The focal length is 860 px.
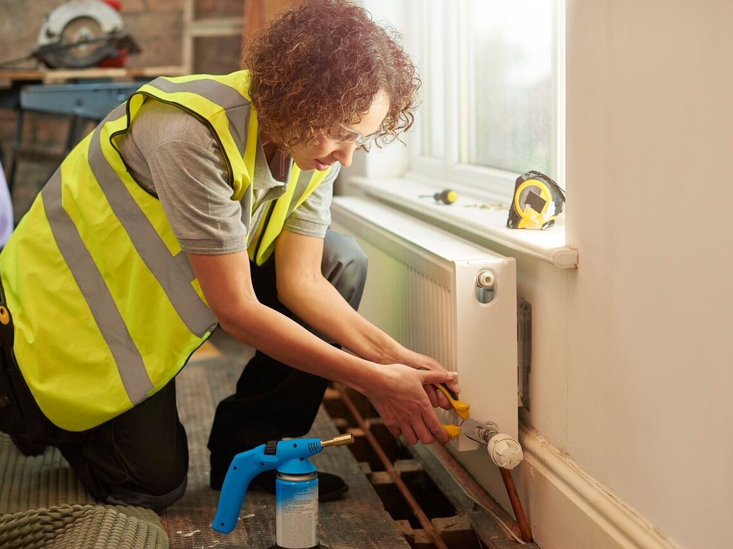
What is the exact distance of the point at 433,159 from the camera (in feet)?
8.66

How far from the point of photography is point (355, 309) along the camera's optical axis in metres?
1.86

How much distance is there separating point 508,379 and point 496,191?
0.69 metres

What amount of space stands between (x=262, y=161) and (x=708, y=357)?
804mm

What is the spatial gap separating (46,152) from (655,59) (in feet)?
10.9

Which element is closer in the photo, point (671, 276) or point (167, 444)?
point (671, 276)

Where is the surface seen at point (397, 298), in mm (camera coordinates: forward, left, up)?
(2047, -73, -57)

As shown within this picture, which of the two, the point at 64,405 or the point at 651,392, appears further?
the point at 64,405

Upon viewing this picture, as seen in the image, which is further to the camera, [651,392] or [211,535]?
[211,535]

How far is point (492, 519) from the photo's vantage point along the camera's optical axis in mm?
1716

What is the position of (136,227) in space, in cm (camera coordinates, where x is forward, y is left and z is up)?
(156, 42, 8)

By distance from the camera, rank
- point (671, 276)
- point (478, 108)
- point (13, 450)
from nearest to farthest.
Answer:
point (671, 276) < point (13, 450) < point (478, 108)

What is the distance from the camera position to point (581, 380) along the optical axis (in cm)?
146

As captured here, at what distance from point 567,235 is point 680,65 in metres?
0.41

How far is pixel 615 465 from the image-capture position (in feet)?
4.54

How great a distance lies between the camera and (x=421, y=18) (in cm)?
262

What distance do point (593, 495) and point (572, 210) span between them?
47 cm

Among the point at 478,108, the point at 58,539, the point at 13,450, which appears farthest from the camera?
the point at 478,108

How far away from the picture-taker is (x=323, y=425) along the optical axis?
2.28 m

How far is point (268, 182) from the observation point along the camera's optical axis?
1.54m

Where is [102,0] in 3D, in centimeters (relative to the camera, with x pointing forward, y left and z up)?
(381, 117, 121)

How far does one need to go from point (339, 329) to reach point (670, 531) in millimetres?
712

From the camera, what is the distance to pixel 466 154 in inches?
96.5
